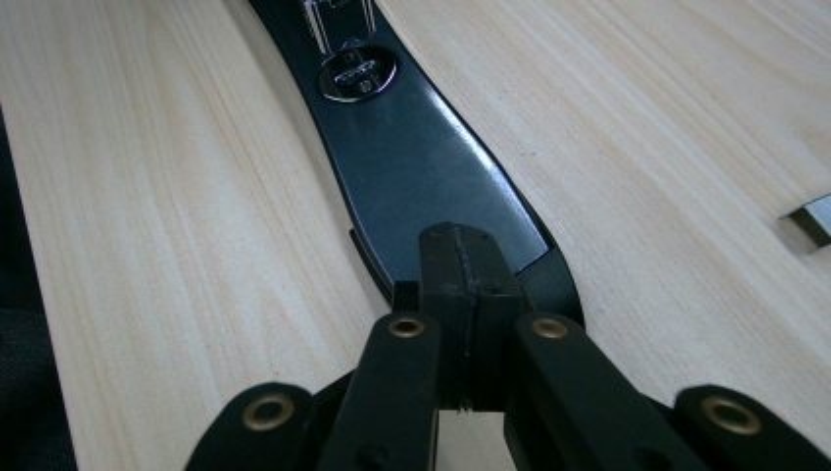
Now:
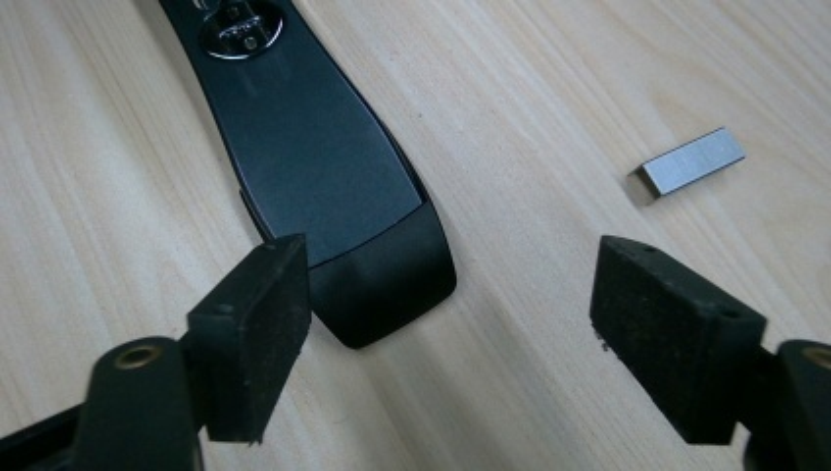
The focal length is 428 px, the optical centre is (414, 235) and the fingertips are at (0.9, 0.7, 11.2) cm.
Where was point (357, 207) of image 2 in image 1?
[479, 251]
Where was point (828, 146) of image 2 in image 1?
out of view
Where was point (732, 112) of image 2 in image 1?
out of view
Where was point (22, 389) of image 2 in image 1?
[128, 426]
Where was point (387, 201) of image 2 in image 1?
[510, 246]
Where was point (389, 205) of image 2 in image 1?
[513, 250]
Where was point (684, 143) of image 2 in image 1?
out of view
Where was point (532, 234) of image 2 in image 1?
[667, 283]
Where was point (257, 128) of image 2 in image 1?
[372, 169]
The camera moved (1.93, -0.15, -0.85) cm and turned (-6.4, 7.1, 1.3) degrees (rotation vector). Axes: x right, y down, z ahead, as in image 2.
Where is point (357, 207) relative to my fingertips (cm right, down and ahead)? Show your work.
In image 1: (479, 251)
Lens distortion: small
Corrected for the turn = (479, 251) rotated by (6.4, -7.1, -1.3) degrees = (425, 202)
Parallax in x = 425 - 357 = 68 px
Pixels from centre = 425 - 414 = 11 px
Depth = (focal length * move right - pixels from centre * move ahead) / parallax = (428 * 1.93 - 11 * (-0.85)) / 68 = (826.04 - (-9.35)) / 68 = 835.39 / 68 = 12.3 cm
Right of the camera = (x - centre x) * depth / focal length = (357 - 414) * 12.3 / 428 = -1.6 cm
Down from the camera = (y - centre y) * depth / focal length = (207 - 235) * 12.3 / 428 = -0.8 cm
Offset = (right, down, depth) - fingertips = (-1.6, -0.8, 12.3) - (0.9, 0.7, 11.2) = (-2.5, -1.5, 1.1) cm
Is that point where the fingertips would close? maybe
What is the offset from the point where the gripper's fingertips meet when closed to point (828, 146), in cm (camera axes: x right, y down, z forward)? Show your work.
In image 1: out of view, so can't triangulate
Depth: about 15.4 cm
Right of the camera = (x - centre x) * depth / focal length = (828 - 414) * 15.4 / 428 = 14.9 cm
Down from the camera = (y - centre y) * depth / focal length = (146 - 235) * 15.4 / 428 = -3.2 cm
Offset = (right, down, depth) - fingertips = (14.9, -3.2, 15.4) - (0.9, 0.7, 11.2) = (14.0, -3.9, 4.2) cm
Is that point where the fingertips would close? no
